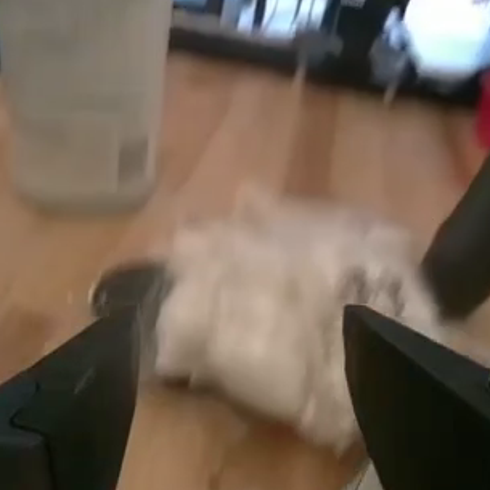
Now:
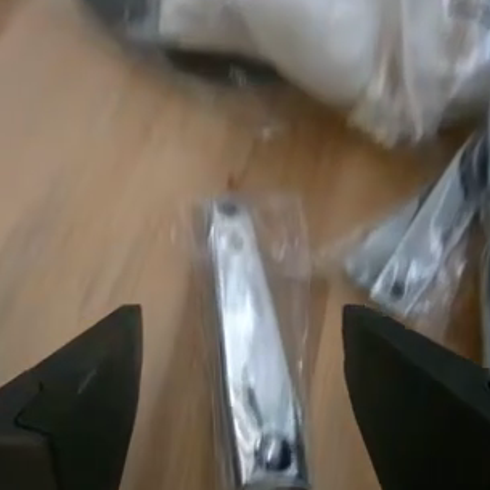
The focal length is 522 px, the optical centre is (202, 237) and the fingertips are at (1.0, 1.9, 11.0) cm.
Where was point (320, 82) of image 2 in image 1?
[271, 410]
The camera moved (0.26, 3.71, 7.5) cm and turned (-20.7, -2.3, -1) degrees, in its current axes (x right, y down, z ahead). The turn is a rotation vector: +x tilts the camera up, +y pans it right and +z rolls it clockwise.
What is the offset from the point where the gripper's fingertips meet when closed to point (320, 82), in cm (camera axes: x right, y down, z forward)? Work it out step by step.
Match in image 1: (271, 410)
Lens distortion: small
Corrected for the turn = (271, 410) rotated by (20.7, 2.3, 1) degrees = (287, 217)
Disparity in y = 217 - 82 = 135 px
Pixels from centre = 217 - 237 = -20 px
Depth = (focal length * move down - pixels from centre * move ahead) / disparity = (522 * 3.71 - (-20) * 7.5) / 135 = (1936.62 - (-150)) / 135 = 2086.62 / 135 = 15.5 cm
Right of the camera = (x - centre x) * depth / focal length = (320 - 202) * 15.5 / 522 = 3.5 cm
Down from the camera = (y - centre y) * depth / focal length = (82 - 237) * 15.5 / 522 = -4.6 cm
Offset = (right, down, depth) - fingertips = (3.5, -4.6, 15.5) - (1.0, 1.9, 11.0) = (2.5, -6.5, 4.5) cm
Between the fingers? no
